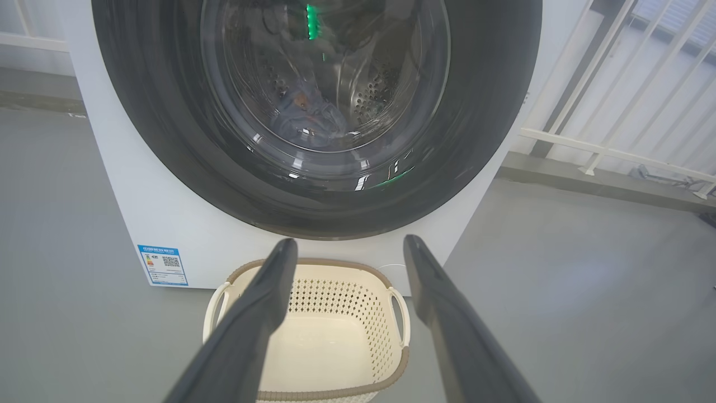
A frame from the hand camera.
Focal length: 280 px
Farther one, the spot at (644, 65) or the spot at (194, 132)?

It's the spot at (644, 65).

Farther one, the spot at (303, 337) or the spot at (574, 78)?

It's the spot at (574, 78).

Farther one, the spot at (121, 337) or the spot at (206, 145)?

It's the spot at (121, 337).

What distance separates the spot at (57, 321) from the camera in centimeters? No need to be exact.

That's 45 cm.

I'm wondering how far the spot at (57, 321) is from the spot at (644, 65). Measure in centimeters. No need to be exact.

Roughly 195 cm in a straight line.

